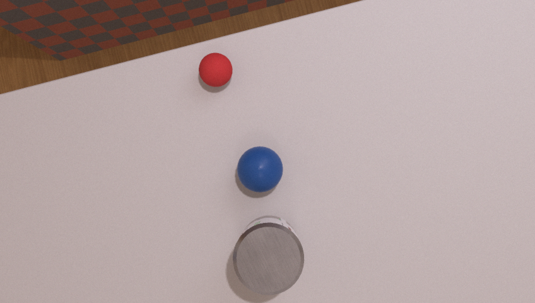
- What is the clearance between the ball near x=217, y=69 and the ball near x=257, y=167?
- Around 3.5 inches
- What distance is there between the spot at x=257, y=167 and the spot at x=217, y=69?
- Around 5.2 inches
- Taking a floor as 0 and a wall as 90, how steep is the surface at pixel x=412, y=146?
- Around 0 deg
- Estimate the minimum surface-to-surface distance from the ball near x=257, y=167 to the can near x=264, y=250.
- Around 1.2 inches
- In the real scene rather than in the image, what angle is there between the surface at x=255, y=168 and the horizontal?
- Around 10 deg
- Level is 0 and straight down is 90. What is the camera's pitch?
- Around 86 deg
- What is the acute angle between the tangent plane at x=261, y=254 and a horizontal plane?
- Around 0 deg
